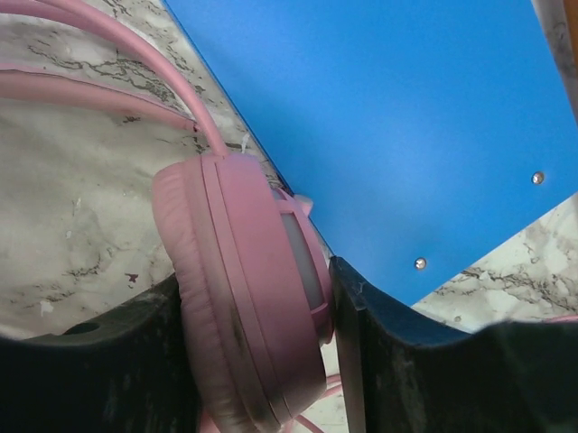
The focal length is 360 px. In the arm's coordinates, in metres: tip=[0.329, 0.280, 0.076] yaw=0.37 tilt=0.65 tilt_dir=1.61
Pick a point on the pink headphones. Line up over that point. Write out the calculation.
Pink headphones: pixel (239, 239)
Going straight down, the gripper lands at: (277, 265)
Offset right in the image ≈ -0.018 m
Offset up in the image ≈ 0.023 m
Image right, in the arm's axes = (cos(yaw), sin(yaw)) = (cos(0.37), sin(0.37)) = (0.932, 0.362)
Image up, in the arm's axes = (-sin(yaw), cos(yaw)) = (-0.362, 0.932)
Move = offset right * image right + offset up * image up = -0.018 * (0.932, 0.362) + 0.023 * (-0.362, 0.932) = (-0.025, 0.015) m
Goal = tip + move = (0.329, 0.280) + (-0.025, 0.015) = (0.304, 0.295) m
Length of the move = sqrt((-0.025)^2 + 0.015^2) = 0.029 m
Lined up before moving (within 0.02 m)? 0.029 >= 0.02, so no
